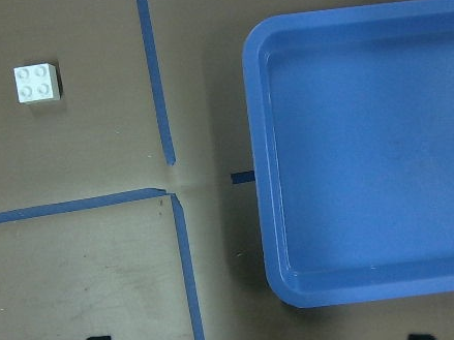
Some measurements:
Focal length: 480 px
What's the actual width across the block seen at (36, 82)? [millimetres] A rough figure will do.
Answer:
39mm.
Could you estimate how far the tray seen at (407, 147) is from the camera? [millimetres] A rough figure will do.
Answer:
460mm.
